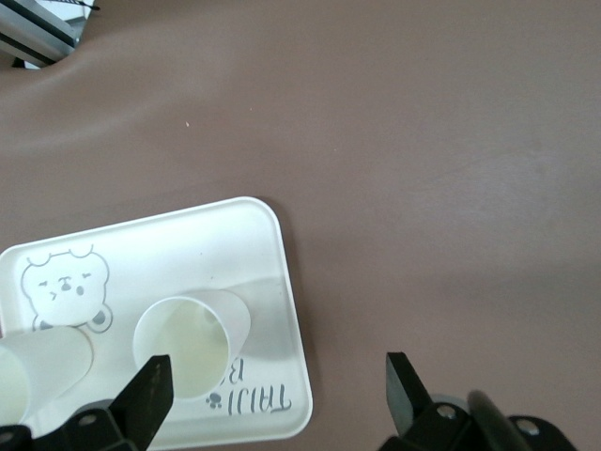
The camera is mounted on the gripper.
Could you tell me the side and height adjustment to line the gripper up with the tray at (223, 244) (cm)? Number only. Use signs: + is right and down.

[-6.2, -2.2]

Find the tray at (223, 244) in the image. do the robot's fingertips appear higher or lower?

lower

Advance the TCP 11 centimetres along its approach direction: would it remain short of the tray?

yes

